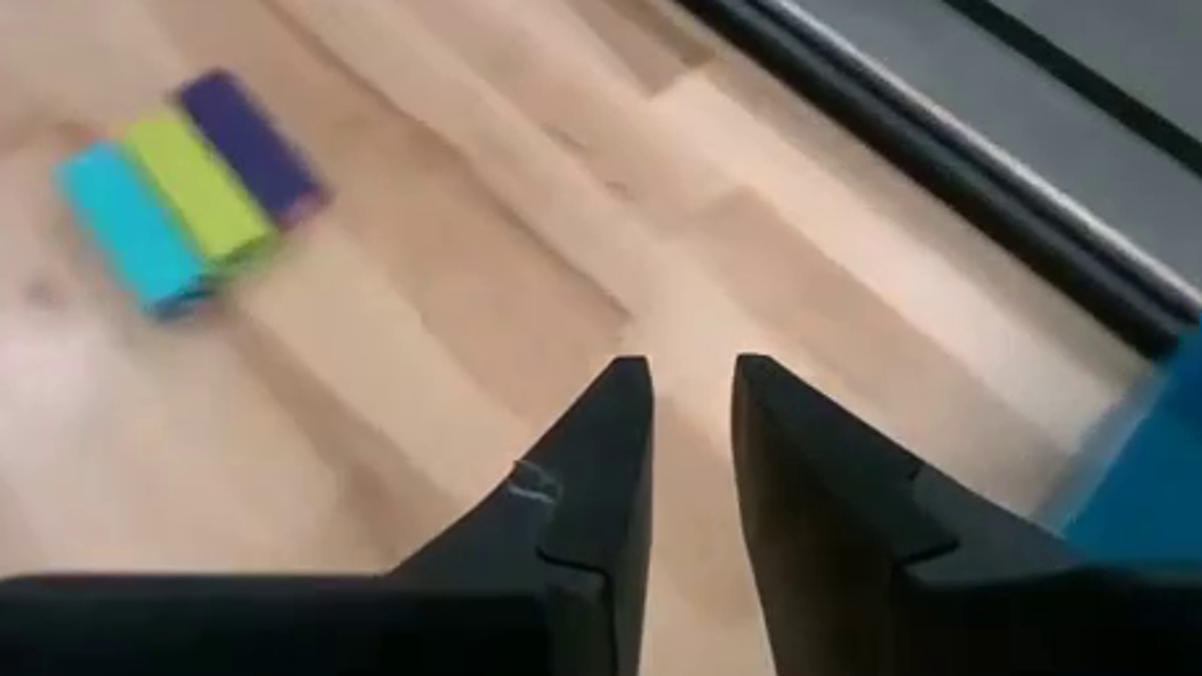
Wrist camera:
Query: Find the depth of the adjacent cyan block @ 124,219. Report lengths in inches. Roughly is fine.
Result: 12 in
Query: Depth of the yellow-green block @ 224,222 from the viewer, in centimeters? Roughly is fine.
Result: 31 cm
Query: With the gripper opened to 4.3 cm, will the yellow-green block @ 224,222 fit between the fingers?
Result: yes
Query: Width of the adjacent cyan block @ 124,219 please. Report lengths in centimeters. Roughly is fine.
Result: 3 cm
